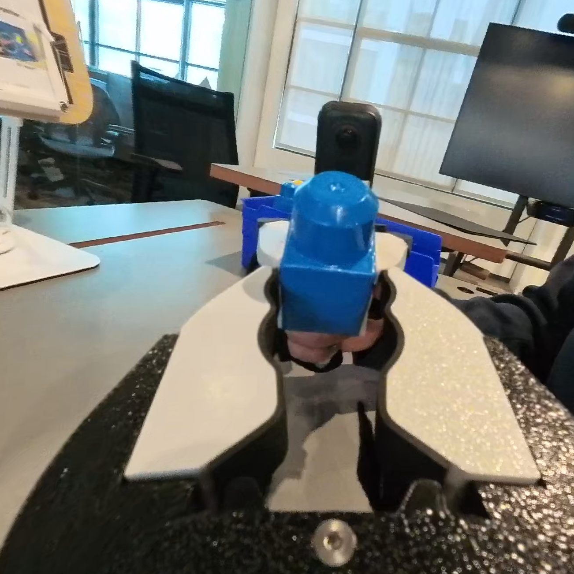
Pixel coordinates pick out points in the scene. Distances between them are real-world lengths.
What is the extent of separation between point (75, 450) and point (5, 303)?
0.352 m

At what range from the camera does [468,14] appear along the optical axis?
11.117 feet

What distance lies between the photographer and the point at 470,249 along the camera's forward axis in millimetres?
726

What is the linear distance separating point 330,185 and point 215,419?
0.243ft

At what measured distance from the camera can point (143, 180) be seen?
4.368 feet

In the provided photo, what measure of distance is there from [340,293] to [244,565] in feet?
0.272

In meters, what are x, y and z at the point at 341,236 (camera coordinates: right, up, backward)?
(0.018, 0.015, -0.108)

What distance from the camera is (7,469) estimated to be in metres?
0.205

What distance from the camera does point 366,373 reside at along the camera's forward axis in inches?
13.57

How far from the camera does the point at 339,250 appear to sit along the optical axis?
0.111 meters

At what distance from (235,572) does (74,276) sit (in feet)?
1.457

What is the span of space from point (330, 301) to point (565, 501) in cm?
8.2

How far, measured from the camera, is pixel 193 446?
0.224 feet

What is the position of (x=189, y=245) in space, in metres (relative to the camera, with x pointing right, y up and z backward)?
(-0.154, 0.067, -0.610)

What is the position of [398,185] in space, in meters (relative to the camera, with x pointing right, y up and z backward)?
(1.306, 1.164, -3.988)

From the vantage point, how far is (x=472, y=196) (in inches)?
144.77

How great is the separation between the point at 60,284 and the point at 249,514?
0.421 m

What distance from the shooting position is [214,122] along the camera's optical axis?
165.9 cm
